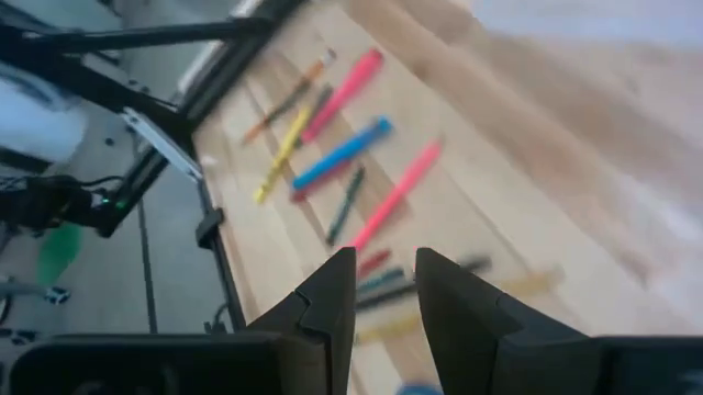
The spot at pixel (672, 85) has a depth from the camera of 24.1 cm.
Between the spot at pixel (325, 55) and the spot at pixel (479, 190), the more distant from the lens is the spot at pixel (325, 55).
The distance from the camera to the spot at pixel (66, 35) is 45.8 cm.
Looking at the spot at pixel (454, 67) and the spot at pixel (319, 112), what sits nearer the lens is the spot at pixel (454, 67).
